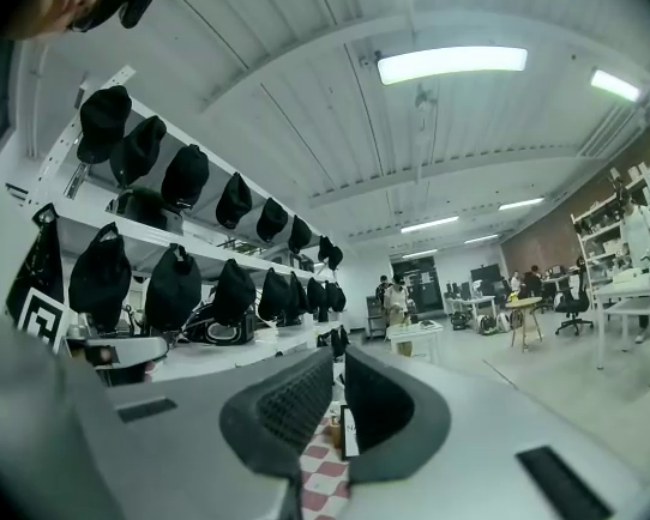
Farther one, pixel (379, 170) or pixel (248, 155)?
pixel (379, 170)
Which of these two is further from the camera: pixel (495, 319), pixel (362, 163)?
pixel (495, 319)
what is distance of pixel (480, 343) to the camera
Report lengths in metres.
2.43
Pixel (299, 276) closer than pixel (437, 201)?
yep
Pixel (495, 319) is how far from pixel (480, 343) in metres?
0.83
